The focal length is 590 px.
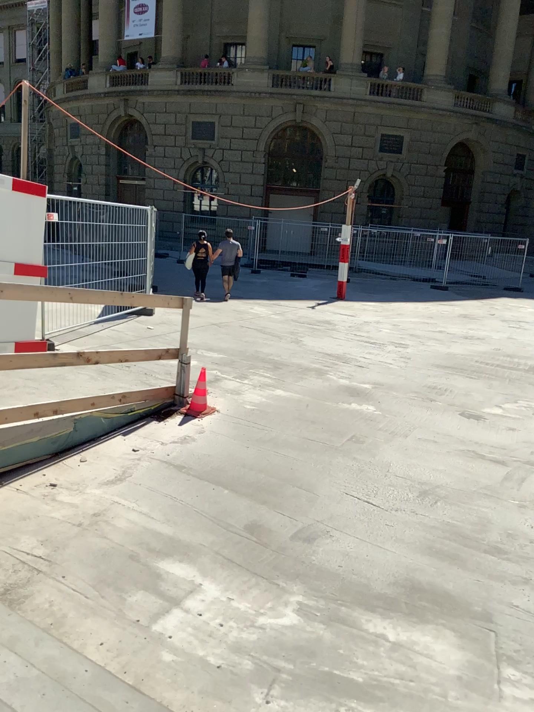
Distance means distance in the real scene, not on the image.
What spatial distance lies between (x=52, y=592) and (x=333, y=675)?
1.58 m

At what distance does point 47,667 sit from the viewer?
2529 mm

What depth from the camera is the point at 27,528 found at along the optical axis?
12.8 feet

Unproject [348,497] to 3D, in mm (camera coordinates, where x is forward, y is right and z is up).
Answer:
(4543, 610, -1105)

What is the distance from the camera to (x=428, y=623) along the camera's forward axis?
3.22 metres

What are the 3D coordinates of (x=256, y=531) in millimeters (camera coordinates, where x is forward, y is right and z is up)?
(3996, -83, -1197)

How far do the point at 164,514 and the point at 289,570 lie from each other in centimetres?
102

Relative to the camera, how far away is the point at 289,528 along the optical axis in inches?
160

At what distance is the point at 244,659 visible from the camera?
113 inches

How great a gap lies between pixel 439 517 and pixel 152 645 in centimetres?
230

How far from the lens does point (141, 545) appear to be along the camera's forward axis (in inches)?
149

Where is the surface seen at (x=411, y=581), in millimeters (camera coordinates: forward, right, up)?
(3570, 865, -1371)

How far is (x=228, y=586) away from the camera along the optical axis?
3.43 meters

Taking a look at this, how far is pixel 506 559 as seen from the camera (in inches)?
151

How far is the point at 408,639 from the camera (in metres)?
3.09
